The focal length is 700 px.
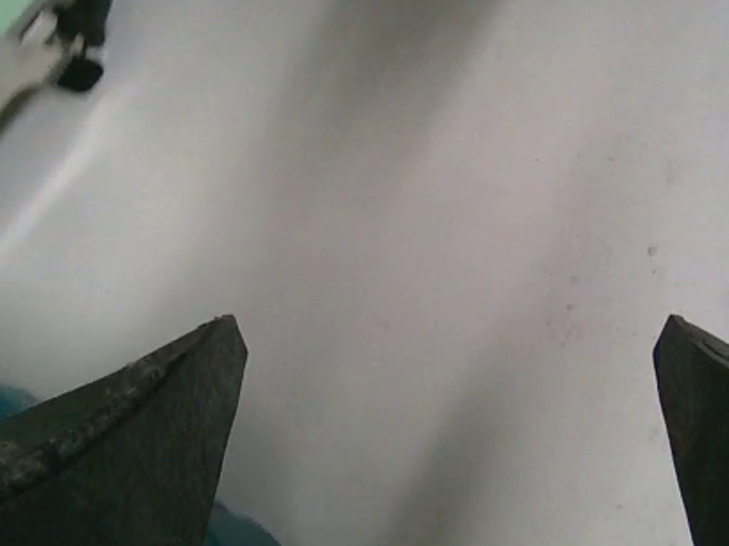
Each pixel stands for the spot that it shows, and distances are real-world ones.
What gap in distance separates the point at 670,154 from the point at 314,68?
0.582 feet

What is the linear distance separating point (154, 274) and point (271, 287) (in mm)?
68

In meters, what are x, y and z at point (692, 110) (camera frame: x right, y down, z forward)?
(0.129, -0.064, 0.265)

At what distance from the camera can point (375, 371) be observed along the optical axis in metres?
0.287

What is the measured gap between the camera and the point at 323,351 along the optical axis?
0.300 meters

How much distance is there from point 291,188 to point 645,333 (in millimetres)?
172

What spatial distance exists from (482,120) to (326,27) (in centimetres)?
10.7

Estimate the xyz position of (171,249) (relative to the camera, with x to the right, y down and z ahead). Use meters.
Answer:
(-0.095, -0.012, 0.352)

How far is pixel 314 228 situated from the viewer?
32.1 centimetres

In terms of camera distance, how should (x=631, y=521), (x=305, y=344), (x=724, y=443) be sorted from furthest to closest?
(x=305, y=344), (x=631, y=521), (x=724, y=443)

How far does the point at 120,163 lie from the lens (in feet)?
1.265

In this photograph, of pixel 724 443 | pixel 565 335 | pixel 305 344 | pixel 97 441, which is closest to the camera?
pixel 97 441

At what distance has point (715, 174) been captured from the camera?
25.4 cm

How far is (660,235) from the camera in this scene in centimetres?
25.5

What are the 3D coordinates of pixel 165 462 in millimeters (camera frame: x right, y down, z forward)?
(-29, 28, 106)

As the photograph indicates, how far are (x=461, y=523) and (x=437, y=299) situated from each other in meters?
0.086

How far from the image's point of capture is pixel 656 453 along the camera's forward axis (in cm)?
23.3

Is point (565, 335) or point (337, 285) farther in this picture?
point (337, 285)

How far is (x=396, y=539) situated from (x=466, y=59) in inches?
8.13

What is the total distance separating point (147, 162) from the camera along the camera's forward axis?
37.7 centimetres

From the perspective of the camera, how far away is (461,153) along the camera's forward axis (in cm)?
30.2

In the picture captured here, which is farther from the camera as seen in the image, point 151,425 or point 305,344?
point 305,344

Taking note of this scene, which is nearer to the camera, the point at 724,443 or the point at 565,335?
the point at 724,443
